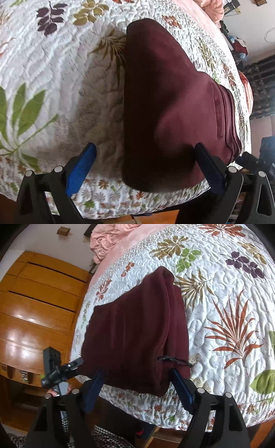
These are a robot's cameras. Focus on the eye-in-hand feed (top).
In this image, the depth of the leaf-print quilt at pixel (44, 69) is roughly 11.1 cm.
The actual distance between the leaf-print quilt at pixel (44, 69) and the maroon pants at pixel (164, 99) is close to 14.6 cm.
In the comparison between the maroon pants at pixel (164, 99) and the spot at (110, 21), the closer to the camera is the maroon pants at pixel (164, 99).
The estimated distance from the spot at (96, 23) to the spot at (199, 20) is 68.9 cm.
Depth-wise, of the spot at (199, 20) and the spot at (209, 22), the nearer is the spot at (199, 20).
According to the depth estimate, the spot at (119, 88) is 16.3 cm from the camera.
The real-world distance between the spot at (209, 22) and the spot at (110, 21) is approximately 107.7 cm.
